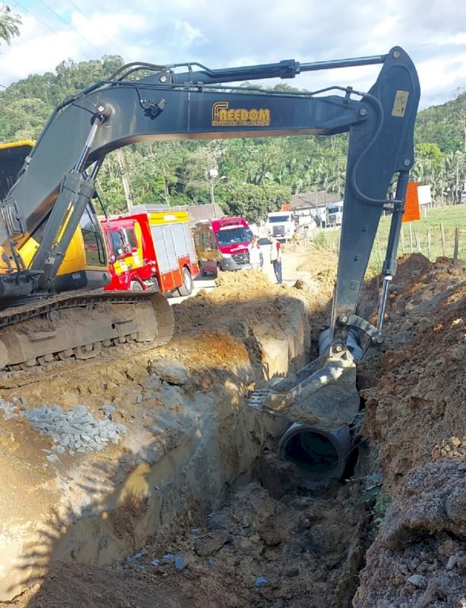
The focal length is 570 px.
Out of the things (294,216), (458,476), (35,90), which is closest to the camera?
(458,476)

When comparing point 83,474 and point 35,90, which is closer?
point 83,474

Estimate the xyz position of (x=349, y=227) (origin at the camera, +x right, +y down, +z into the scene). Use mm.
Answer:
(1383, -905, 6730)

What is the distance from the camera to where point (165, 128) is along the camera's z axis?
22.7 ft

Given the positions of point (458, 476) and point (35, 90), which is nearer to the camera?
point (458, 476)

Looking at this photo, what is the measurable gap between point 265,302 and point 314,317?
124 inches

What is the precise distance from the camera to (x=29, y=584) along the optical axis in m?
4.21

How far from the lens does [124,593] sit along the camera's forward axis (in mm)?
4449

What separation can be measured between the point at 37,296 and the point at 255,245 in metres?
17.1

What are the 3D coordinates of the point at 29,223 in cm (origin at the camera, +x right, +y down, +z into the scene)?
(-257, -101, 716)

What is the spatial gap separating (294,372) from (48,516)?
23.1 feet

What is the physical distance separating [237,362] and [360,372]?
248 centimetres

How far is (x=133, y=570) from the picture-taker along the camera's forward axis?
493 cm

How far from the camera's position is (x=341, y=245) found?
6.82 metres

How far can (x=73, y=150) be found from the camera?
7086mm

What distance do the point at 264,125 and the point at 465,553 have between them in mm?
5388

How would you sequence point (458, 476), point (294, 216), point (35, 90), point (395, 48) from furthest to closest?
point (35, 90) → point (294, 216) → point (395, 48) → point (458, 476)

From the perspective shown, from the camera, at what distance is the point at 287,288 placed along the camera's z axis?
1540 cm

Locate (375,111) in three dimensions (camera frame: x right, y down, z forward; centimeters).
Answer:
(165, -223, 657)

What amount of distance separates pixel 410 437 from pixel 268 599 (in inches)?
76.8

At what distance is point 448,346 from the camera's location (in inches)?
220

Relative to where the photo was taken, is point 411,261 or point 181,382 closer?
point 181,382

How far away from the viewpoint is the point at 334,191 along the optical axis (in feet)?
249
